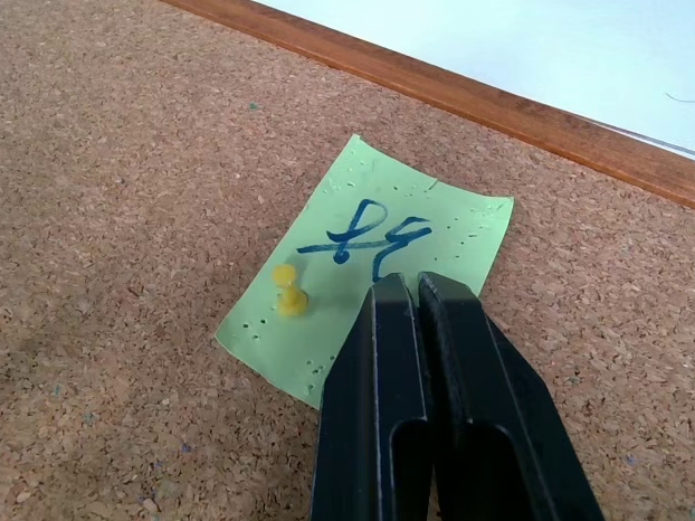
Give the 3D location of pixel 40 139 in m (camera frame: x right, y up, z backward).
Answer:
(-0.099, 0.039, -0.139)

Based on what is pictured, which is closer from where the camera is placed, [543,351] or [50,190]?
[543,351]

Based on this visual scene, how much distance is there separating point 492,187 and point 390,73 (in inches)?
2.40

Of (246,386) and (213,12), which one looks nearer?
(246,386)

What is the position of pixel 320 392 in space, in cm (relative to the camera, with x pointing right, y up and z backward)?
(-0.6, -2.9, -9.6)

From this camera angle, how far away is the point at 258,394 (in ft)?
0.313

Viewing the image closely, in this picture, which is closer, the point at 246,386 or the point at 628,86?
the point at 246,386

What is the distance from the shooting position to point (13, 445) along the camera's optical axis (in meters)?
0.088

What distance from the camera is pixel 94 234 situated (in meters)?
0.118

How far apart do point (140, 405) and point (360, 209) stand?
0.074 metres

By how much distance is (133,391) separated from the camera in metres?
0.095

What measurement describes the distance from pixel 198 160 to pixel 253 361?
6.9cm

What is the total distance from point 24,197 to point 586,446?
6.26 inches

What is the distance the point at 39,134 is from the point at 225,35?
0.262 ft

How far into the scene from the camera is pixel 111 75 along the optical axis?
158mm

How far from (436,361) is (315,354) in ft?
0.118

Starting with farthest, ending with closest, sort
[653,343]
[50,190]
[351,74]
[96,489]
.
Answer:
[351,74]
[50,190]
[653,343]
[96,489]

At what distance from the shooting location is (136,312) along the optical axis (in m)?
0.105

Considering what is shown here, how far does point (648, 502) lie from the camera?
3.41 inches

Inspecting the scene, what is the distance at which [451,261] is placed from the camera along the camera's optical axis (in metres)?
0.116

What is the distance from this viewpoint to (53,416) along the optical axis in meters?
0.091

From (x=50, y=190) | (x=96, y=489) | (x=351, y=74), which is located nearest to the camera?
(x=96, y=489)

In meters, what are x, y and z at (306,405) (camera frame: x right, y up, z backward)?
(-0.009, -0.031, -0.094)
